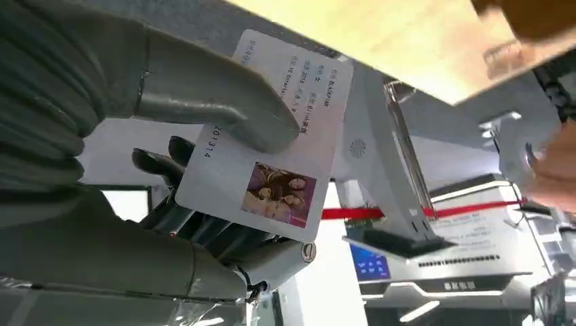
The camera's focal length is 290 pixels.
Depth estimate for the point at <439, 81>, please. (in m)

Depth: 0.410 meters.

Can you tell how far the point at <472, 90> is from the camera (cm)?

Around 44.8 centimeters.

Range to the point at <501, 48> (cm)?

About 36.3 centimeters from the camera.

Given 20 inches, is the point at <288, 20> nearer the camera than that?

yes

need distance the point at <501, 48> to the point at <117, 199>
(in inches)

It's about 118.3 inches.

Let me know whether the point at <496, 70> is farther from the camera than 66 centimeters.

no

